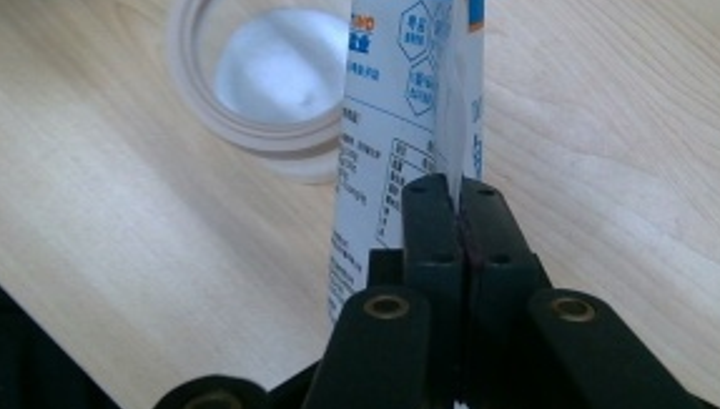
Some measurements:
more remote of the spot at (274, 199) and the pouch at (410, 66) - The spot at (274, 199)
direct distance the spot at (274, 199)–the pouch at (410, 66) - 15 cm
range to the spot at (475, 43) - 12 cm
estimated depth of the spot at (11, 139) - 29 cm
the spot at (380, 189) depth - 16 cm
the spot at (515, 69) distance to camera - 27 cm
